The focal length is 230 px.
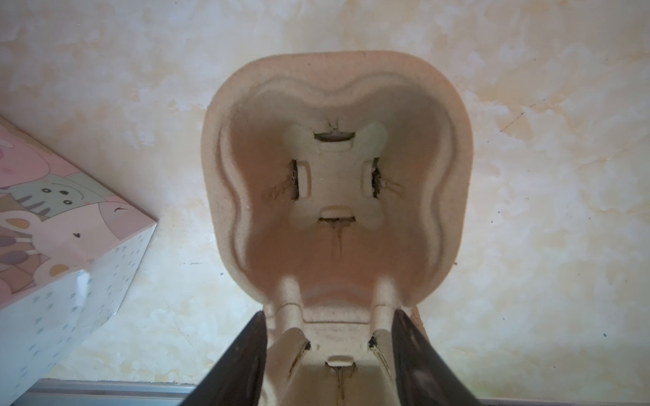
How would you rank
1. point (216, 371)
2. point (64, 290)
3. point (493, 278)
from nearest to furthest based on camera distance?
point (216, 371)
point (64, 290)
point (493, 278)

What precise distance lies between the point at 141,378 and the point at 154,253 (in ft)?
0.479

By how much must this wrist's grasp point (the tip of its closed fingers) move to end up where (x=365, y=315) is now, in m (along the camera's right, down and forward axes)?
(0.018, 0.000, 0.007)

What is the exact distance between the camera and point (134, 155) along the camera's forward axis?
175 mm

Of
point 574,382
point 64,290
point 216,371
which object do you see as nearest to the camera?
point 216,371

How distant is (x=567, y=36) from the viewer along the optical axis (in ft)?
0.455

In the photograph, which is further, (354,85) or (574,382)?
(574,382)

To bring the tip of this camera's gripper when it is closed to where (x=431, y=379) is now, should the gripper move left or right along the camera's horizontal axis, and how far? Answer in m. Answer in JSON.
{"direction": "right", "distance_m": 0.029}

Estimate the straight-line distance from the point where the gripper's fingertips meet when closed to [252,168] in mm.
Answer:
69

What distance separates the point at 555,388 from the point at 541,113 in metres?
0.236

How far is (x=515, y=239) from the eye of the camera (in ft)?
0.571

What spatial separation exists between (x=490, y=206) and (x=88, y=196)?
0.963 ft

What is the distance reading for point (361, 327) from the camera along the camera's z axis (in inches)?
4.09

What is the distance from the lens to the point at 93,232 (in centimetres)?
14.9

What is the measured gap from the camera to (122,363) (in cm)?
23.4

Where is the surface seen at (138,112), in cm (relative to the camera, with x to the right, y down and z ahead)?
(-13.9, -5.5, 16.6)

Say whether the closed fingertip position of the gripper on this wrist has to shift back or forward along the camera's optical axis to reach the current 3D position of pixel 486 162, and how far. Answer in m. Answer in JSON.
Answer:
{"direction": "forward", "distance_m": 0.066}

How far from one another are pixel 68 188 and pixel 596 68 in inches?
14.03

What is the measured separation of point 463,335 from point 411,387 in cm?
17.8

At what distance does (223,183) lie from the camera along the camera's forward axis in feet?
0.304

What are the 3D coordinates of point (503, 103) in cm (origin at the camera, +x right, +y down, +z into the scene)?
(11.5, -5.6, 15.0)

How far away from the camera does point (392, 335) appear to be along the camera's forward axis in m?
0.084

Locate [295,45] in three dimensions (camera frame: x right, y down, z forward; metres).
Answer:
(-0.021, -0.090, 0.149)

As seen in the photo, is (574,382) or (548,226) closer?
(548,226)

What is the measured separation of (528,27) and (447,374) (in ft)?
0.603

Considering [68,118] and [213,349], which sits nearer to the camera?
[68,118]

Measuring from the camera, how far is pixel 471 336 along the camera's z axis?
20.0 centimetres
